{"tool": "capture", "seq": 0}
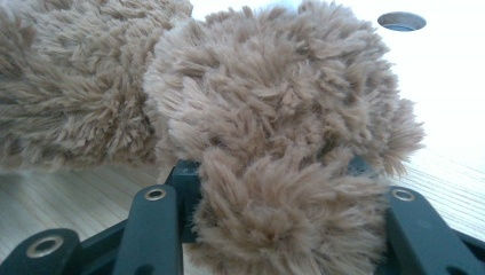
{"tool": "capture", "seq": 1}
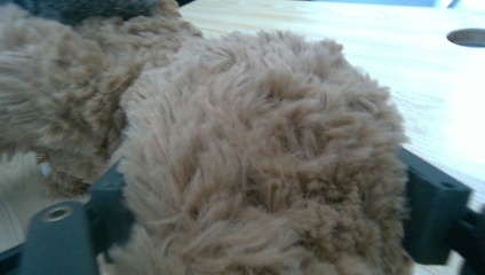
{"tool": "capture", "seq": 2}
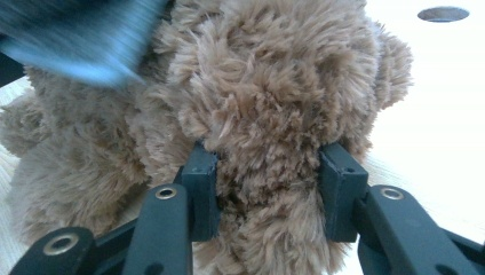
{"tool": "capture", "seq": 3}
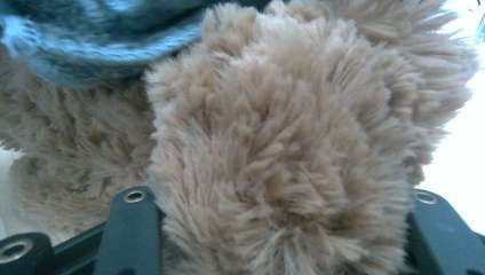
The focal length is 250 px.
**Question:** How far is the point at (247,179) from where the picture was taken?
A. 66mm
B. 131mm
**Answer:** A

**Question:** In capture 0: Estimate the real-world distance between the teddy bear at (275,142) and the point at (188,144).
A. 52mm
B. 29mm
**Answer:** B

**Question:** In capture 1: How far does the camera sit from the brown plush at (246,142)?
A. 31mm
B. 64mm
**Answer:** B

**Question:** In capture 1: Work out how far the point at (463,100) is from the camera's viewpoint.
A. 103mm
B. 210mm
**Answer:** B

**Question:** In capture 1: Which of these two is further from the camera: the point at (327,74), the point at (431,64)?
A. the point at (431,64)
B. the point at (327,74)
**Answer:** A

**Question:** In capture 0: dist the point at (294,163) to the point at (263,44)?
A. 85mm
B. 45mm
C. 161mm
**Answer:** B

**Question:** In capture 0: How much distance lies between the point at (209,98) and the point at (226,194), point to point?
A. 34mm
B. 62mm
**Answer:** A

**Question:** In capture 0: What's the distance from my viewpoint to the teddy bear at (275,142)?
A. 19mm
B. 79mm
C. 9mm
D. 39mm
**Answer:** B

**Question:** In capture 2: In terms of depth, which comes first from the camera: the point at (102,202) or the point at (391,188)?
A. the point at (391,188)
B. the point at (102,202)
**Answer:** A

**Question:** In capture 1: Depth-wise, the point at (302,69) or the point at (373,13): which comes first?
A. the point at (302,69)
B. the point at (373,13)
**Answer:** A

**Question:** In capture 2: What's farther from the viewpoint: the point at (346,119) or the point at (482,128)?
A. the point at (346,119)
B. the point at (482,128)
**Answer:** B

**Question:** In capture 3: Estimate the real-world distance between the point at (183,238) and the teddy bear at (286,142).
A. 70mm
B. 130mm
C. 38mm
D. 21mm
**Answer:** C

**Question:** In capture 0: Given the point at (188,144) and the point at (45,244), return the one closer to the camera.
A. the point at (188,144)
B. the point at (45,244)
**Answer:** B

